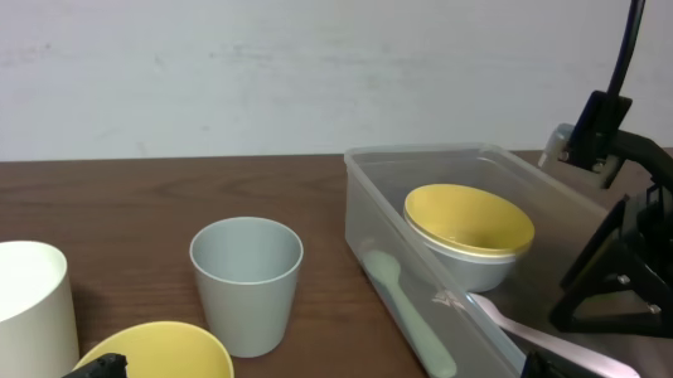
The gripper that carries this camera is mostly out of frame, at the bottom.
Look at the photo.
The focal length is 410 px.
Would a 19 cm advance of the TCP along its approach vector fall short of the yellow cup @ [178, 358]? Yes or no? No
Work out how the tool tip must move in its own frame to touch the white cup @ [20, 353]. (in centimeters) Left by 16.8 cm, down by 9.4 cm, forward by 10.5 cm
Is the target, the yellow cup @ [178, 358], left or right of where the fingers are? Left
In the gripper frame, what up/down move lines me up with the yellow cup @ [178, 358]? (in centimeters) Down by 9.3 cm
